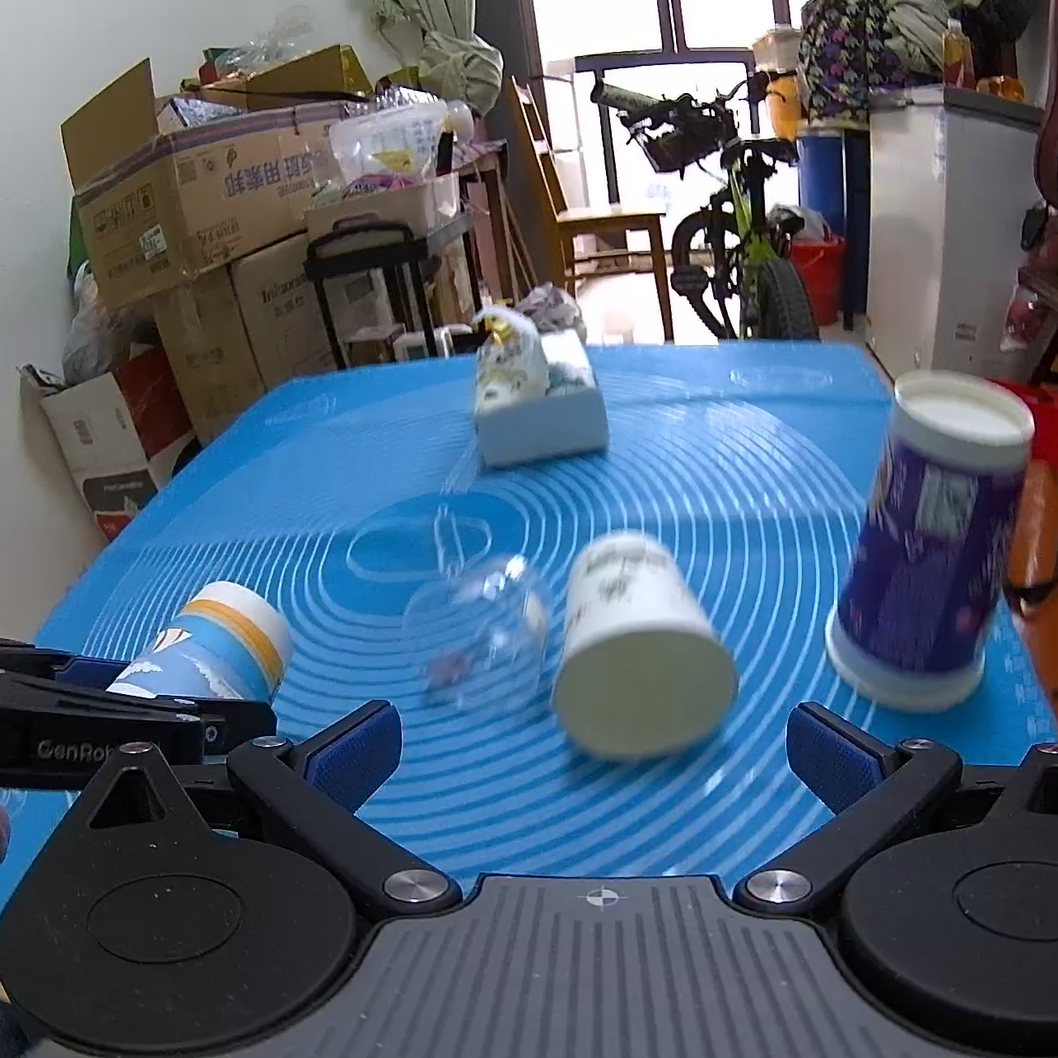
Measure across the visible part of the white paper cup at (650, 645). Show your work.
True span ~ 9.0 cm
Edges: (635, 760), (664, 547)
Apparent span = sqrt((664 - 635)**2 + (760 - 547)**2) = 215 px
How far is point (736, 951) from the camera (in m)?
0.048
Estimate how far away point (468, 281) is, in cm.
152.1
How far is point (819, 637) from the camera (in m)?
0.280
